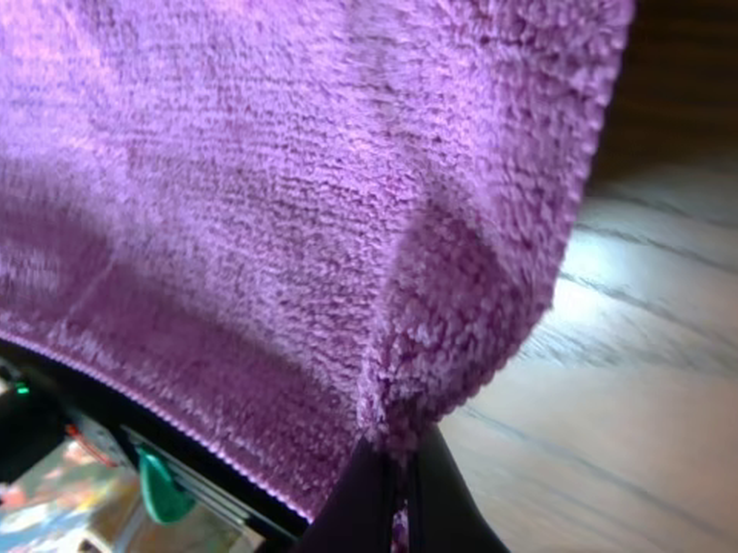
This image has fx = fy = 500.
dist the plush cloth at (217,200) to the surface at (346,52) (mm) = 65
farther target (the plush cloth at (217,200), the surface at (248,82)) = plush cloth at (217,200)
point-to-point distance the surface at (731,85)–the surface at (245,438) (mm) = 146
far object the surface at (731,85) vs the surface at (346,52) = surface at (346,52)
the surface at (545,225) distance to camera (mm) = 95
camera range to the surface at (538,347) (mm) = 128
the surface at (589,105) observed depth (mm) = 82
